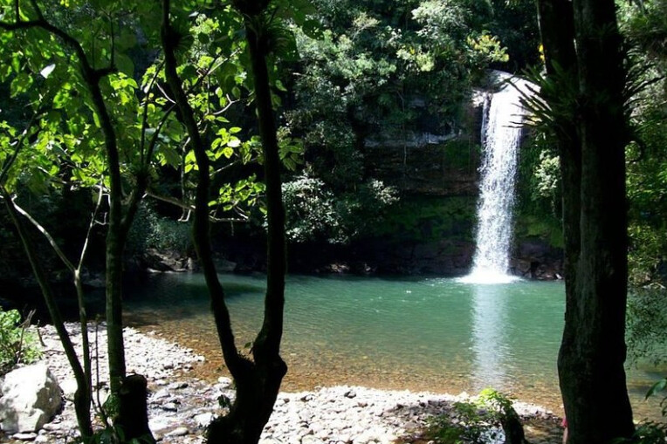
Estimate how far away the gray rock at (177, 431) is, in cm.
601.6
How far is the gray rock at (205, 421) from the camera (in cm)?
644.1
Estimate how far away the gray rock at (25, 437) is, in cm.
557.4
